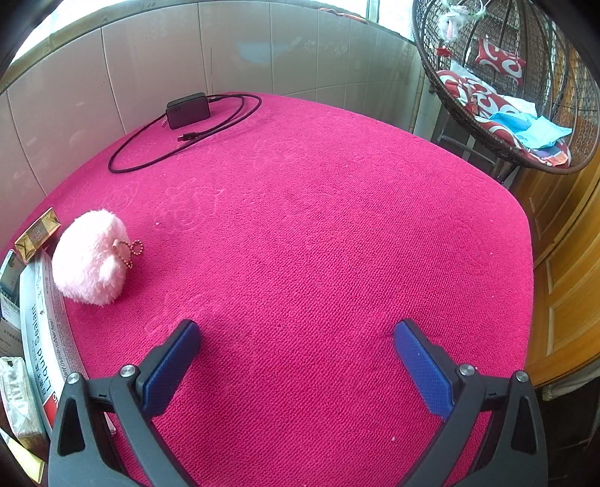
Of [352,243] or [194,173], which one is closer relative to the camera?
[352,243]

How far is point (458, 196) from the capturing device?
17.2cm

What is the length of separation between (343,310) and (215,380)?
74 mm

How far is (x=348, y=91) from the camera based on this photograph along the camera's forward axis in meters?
0.760

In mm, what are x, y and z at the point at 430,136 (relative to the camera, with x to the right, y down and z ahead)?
(1137, -1004, 1538)

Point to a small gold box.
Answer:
[37, 234]

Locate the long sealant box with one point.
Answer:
(45, 337)

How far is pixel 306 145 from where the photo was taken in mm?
220

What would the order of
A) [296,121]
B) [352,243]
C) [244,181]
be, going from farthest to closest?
[296,121]
[244,181]
[352,243]

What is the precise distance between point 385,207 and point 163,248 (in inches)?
6.44

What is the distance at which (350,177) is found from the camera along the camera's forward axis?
0.606 feet

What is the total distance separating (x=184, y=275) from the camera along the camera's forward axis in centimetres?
12.9

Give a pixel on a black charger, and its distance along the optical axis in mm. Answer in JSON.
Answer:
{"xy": [187, 110], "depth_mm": 266}

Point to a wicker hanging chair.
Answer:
[506,93]

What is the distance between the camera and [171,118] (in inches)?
10.37

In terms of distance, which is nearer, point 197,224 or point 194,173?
point 197,224

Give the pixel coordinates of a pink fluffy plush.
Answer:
(90, 259)

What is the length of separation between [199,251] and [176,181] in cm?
9.9

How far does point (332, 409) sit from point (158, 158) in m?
0.287

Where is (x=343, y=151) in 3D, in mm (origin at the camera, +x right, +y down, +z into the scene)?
(47, -103, 212)

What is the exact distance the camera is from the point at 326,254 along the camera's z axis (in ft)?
0.452

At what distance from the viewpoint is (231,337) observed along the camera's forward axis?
10.7cm
